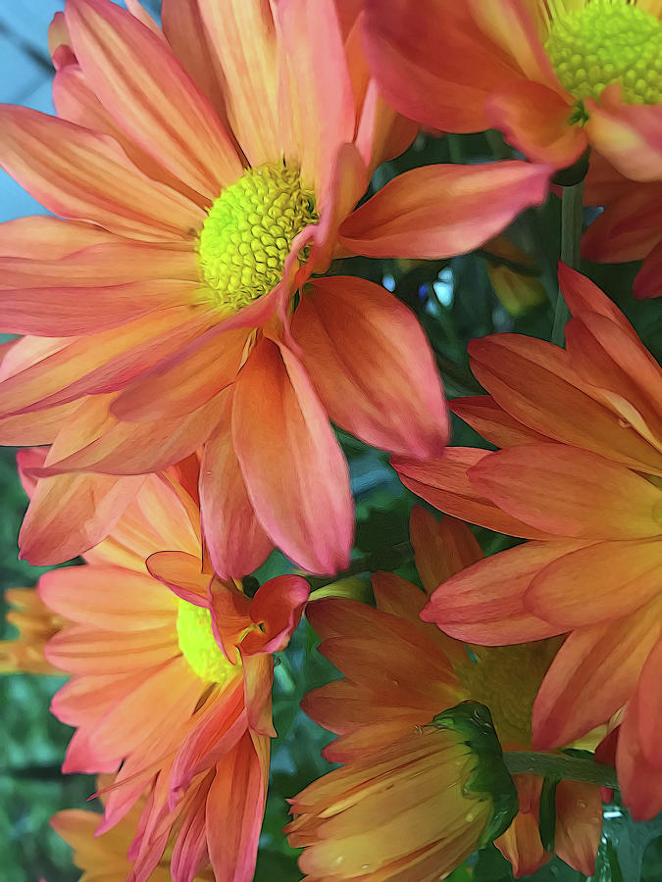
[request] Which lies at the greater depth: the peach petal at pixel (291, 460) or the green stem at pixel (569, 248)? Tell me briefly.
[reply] Probably the green stem.
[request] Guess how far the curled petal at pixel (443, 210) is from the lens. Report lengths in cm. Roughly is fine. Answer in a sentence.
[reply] The camera is 14cm from the curled petal at pixel (443, 210).
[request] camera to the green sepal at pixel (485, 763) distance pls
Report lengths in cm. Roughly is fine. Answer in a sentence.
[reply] Its depth is about 16cm.
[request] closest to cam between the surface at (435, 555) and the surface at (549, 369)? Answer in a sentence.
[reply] The surface at (549, 369) is nearer.
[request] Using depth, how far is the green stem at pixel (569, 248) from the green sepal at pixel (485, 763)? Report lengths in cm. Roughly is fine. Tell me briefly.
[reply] Looks like 7cm.
